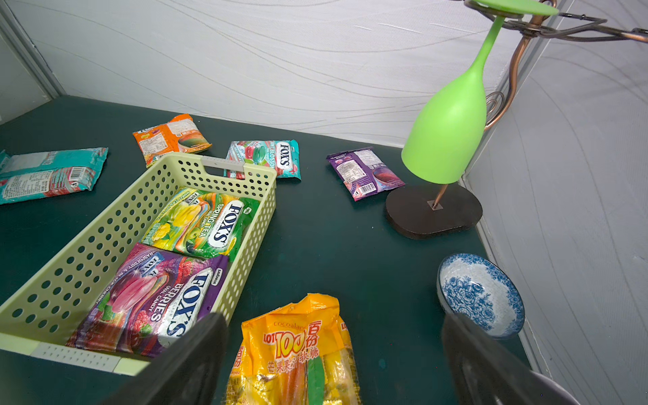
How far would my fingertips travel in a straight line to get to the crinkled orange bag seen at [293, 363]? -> 20.2 centimeters, roughly.
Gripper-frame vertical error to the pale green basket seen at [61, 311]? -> Shift 15.4 centimeters down.
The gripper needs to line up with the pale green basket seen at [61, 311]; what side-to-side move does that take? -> 33.5 centimeters left, roughly.
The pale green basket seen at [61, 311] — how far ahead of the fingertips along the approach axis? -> Something like 12.7 centimeters.
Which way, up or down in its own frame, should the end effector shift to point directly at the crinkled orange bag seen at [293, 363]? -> It's down in the gripper's frame.
